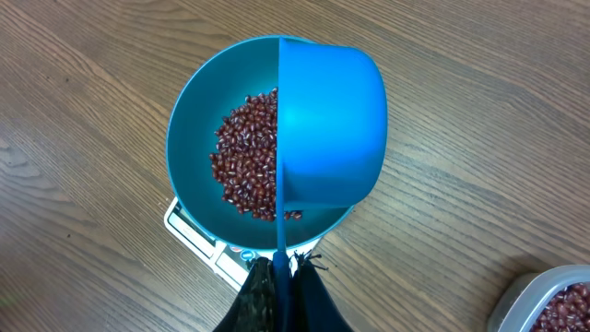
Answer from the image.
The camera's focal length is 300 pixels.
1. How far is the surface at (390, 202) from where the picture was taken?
301 millimeters
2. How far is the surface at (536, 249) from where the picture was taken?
271 millimeters
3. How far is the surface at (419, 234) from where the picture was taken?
292 millimeters
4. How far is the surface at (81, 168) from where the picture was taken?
381 millimeters
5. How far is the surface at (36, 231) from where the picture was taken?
383 millimeters
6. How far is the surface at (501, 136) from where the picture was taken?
289 millimeters
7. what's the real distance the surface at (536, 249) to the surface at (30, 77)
641 millimeters
